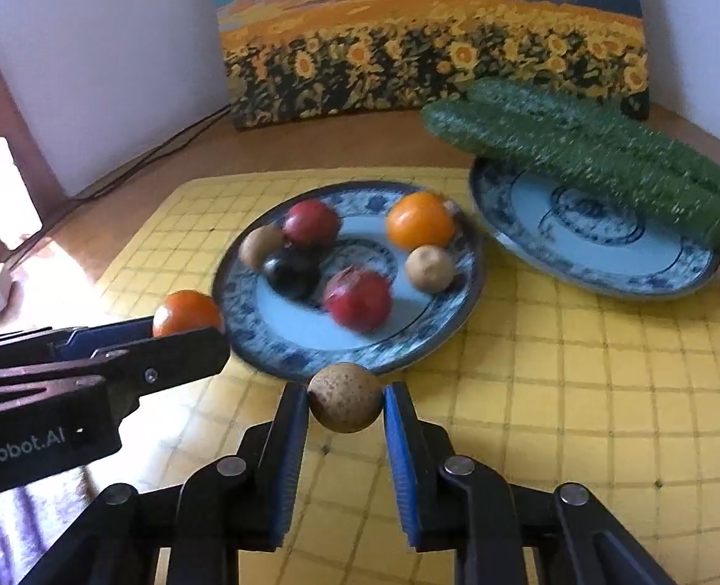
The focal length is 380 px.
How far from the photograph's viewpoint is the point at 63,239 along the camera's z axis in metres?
0.355

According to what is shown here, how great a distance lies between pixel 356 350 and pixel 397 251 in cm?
6.9

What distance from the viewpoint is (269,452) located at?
86 millimetres

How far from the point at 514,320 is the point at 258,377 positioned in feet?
0.422

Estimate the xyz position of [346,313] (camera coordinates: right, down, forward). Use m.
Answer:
(-0.006, 0.009, 0.167)

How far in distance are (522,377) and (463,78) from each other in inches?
12.90

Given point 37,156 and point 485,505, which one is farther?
point 37,156

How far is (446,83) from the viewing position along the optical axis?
1.165 ft

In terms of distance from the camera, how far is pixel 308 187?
29.2 cm

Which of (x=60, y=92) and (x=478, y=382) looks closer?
(x=478, y=382)

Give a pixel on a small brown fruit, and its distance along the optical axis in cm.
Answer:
(346,397), 12.1 cm

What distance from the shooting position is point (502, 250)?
8.23 inches

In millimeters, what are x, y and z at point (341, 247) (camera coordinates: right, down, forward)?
(-11, -27, 228)

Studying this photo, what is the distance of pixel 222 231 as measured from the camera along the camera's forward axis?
0.272 m

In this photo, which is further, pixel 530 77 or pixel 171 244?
pixel 530 77

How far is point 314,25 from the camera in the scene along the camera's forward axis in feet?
1.142

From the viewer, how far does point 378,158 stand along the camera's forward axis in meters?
0.314

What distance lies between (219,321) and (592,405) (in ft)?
0.541
